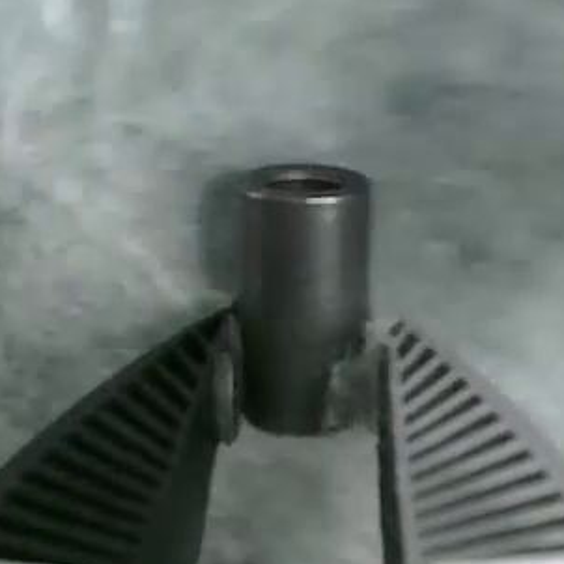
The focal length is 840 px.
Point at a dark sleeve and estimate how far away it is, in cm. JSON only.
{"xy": [301, 245], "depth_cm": 10.9}
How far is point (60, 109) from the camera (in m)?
0.125
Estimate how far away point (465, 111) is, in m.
0.112
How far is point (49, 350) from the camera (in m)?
0.137
